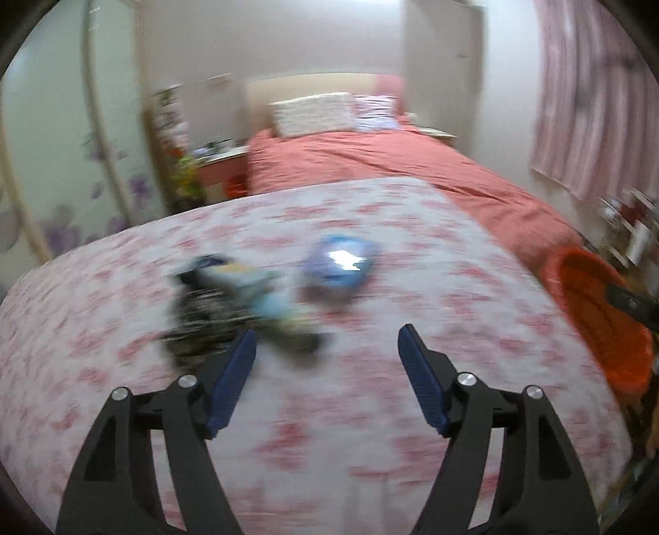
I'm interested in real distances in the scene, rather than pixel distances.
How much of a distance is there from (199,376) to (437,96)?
3.02 metres

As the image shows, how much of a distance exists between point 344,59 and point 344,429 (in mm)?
2504

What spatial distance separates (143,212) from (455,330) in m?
1.94

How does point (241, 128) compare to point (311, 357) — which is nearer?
point (311, 357)

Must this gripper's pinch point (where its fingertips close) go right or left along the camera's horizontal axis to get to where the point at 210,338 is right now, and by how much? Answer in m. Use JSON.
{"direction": "left", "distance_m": 0.080}

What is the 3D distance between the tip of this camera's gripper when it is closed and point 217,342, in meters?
0.08

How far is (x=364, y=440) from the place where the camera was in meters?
0.14

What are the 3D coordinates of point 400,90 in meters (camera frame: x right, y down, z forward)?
(0.680, -1.707, 1.904)

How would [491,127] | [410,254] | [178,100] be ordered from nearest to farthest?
[410,254] → [178,100] → [491,127]

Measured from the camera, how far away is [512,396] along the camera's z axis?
0.06 metres

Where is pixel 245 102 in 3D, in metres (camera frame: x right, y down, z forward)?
(-0.703, -1.402, 1.710)

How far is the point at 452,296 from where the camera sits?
22.3 cm

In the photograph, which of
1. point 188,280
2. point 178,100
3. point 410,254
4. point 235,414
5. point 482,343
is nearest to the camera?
point 235,414

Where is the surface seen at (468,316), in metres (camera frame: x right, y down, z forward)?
(0.127, 0.043, 0.204)

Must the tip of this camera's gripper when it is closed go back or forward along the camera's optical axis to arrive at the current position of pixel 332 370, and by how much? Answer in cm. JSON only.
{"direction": "forward", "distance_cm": 4.6}

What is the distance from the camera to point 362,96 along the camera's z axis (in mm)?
1842

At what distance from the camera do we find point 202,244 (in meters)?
0.31

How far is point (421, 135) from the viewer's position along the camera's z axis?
177.4cm

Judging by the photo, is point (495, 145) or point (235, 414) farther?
point (495, 145)

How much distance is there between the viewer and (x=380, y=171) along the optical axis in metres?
1.18

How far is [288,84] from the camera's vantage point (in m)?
1.66

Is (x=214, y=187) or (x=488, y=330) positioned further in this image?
(x=214, y=187)

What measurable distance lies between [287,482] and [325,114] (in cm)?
214.0

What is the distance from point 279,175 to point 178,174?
1.18m

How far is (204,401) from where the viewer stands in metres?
0.07

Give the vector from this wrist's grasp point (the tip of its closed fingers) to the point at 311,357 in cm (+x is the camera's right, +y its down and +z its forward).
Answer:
(-1.4, 3.2, 5.5)

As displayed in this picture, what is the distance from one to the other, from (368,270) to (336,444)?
0.15 meters
